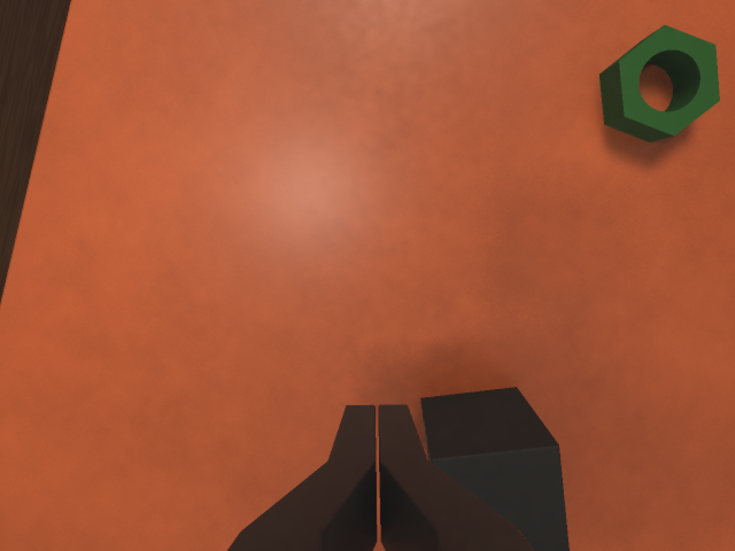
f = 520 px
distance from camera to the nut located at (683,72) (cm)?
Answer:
About 22.0 centimetres.
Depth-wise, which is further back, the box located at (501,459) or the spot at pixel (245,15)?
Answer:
The spot at pixel (245,15).
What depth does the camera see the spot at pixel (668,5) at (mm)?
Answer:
About 226 millimetres.
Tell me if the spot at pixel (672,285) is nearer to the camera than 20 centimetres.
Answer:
No.
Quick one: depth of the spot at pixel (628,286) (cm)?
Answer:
About 24.2 centimetres.
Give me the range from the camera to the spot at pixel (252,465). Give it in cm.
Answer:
About 26.0 centimetres.
